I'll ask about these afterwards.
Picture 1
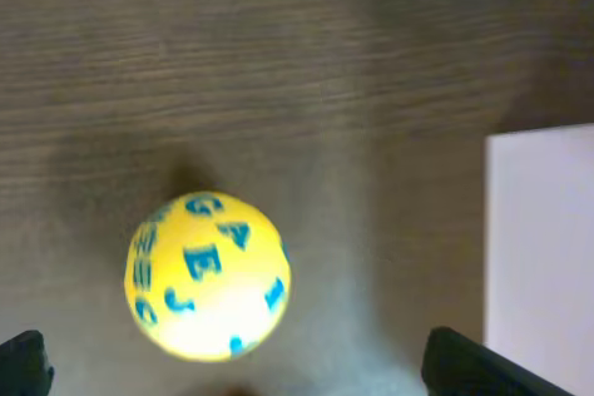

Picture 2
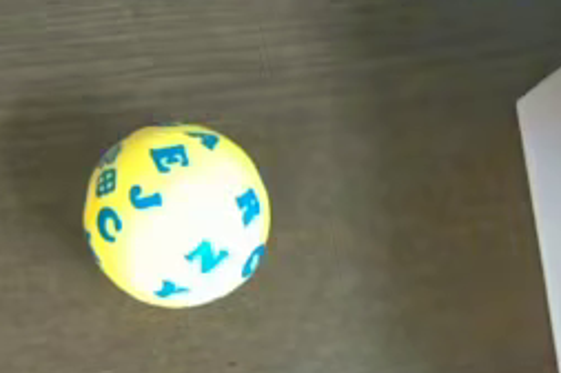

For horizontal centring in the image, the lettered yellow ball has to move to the right.
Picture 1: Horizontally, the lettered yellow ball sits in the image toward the left.
